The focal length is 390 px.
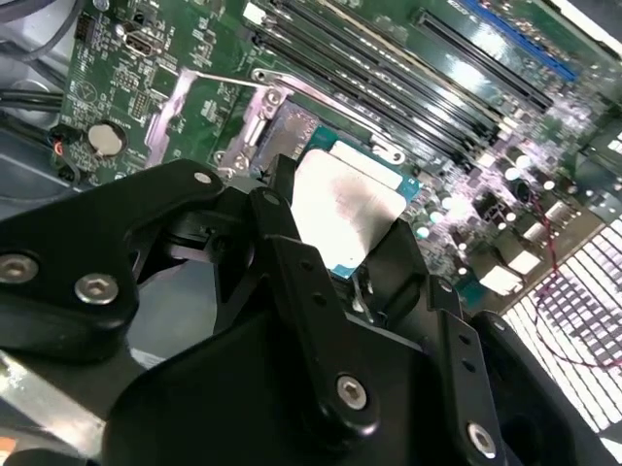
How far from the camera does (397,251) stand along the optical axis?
14.4 centimetres

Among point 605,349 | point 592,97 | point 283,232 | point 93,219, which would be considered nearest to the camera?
point 93,219

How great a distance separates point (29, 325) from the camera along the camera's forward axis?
0.06 metres

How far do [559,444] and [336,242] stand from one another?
9.7 centimetres

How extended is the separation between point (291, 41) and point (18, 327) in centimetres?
18.9

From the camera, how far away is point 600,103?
0.22 metres

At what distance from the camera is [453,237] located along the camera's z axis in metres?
0.27

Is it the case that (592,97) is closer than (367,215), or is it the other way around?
(367,215)

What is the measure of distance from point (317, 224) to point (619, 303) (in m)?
0.17

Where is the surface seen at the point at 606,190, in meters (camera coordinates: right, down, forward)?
(0.178, -0.023, 0.228)

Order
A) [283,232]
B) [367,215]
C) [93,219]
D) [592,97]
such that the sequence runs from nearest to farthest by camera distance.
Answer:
1. [93,219]
2. [283,232]
3. [367,215]
4. [592,97]

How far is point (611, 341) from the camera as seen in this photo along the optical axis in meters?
0.19

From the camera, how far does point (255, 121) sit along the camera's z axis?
0.729 feet

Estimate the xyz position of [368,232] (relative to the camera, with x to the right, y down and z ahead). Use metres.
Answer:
(0.024, 0.001, 0.156)

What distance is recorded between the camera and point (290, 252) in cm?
9.0

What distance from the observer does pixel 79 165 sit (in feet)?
0.82

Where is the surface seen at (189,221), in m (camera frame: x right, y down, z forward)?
(-0.032, -0.002, 0.103)

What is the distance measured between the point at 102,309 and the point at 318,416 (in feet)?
0.12

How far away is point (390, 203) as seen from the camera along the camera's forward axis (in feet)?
0.49

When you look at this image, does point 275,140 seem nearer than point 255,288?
No

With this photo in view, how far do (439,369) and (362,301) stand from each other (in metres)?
0.20

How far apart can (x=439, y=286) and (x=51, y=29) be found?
9.85 inches

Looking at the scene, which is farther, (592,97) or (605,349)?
(592,97)
